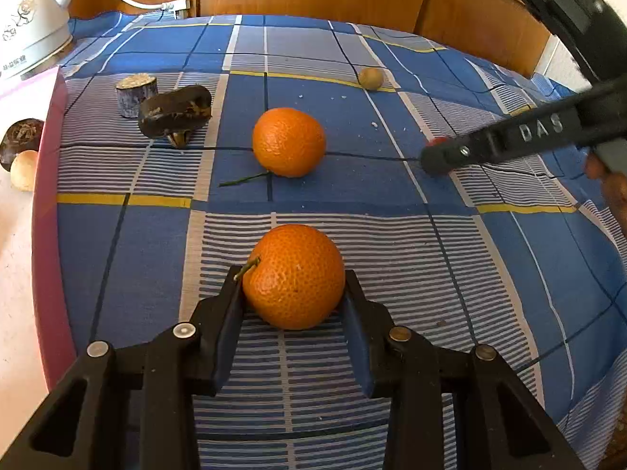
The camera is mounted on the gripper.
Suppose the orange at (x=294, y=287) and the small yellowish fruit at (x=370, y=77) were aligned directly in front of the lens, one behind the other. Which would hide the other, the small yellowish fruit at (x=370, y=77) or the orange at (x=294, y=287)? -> the orange
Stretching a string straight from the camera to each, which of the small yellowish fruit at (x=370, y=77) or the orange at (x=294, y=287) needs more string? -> the small yellowish fruit
